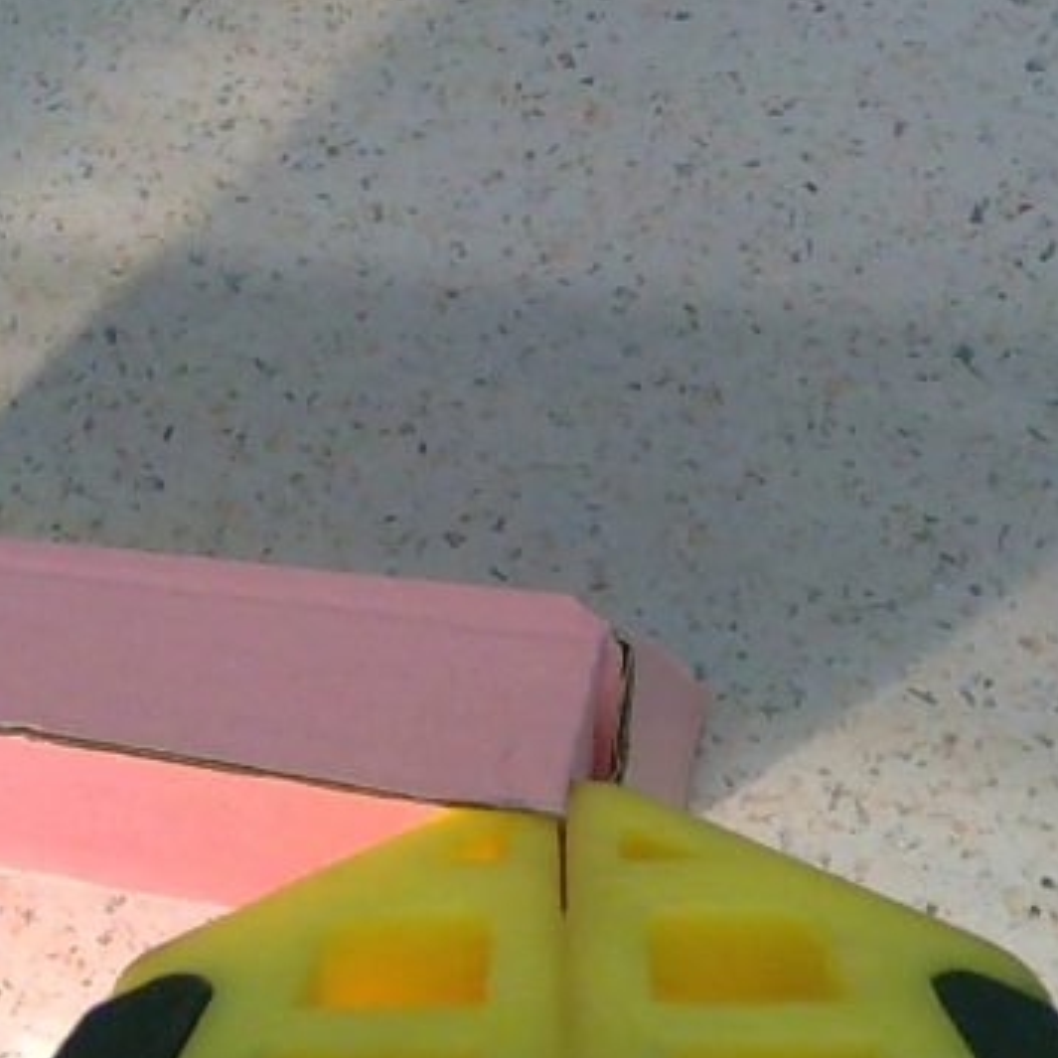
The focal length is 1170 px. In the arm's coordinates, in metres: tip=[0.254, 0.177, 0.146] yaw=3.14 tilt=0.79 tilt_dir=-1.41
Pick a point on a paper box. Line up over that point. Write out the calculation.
Paper box: at (132, 719)
Going straight down, the gripper lands at: (684, 819)
Offset right in the picture ≈ -0.036 m
Offset up in the picture ≈ 0.010 m
Picture right, in the arm's axes = (cos(yaw), sin(yaw)) = (cos(3.14), sin(3.14)) = (-1.000, 0.002)
Picture up, in the arm's axes = (-sin(yaw), cos(yaw)) = (-0.002, -1.000)
Move = offset right × picture right + offset up × picture up = -0.036 × (-1.000, 0.002) + 0.010 × (-0.002, -1.000) = (0.036, -0.010) m
Target = tip + move = (0.254, 0.177) + (0.036, -0.010) = (0.290, 0.167) m
Distance to move = √(0.036² + (-0.010)²) = 0.037 m
Lined up before moving (within 0.02 m)? 0.037 ≥ 0.02, so no
